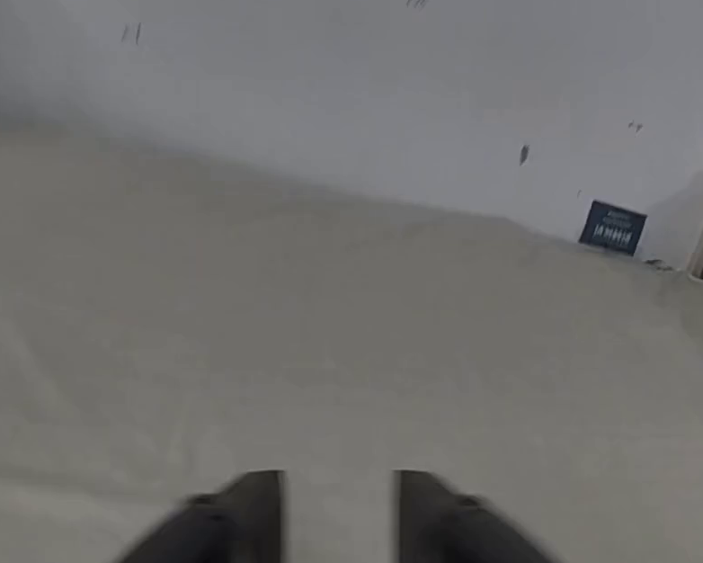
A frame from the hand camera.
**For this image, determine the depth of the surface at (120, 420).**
36.2 cm.

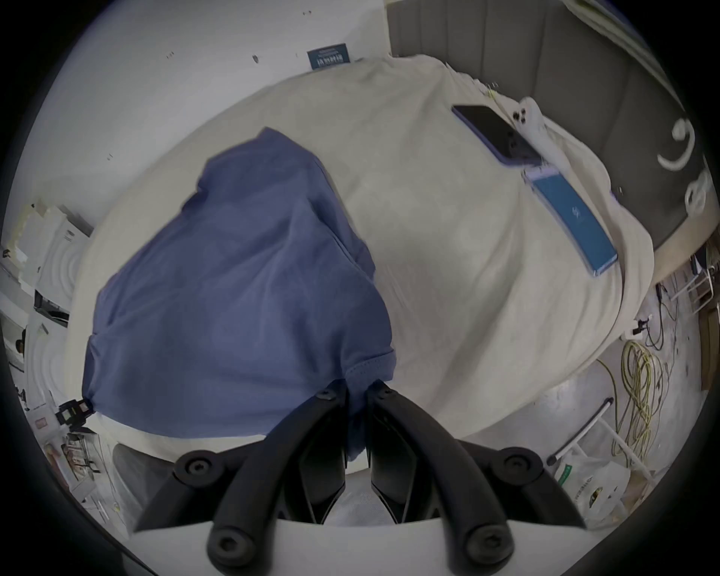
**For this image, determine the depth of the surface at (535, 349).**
13.0 cm.

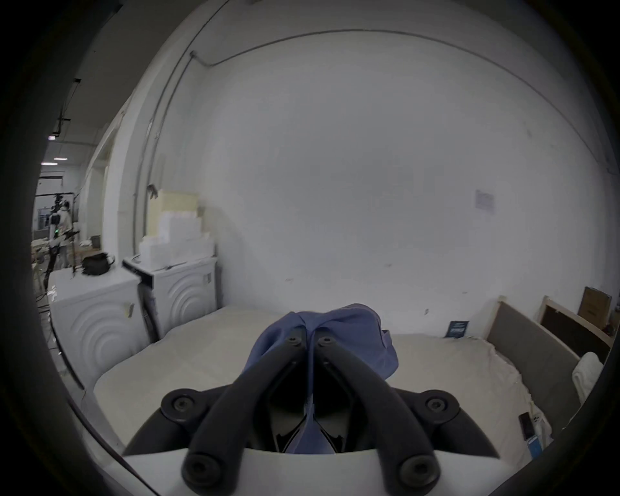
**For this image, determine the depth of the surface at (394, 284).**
106.3 cm.

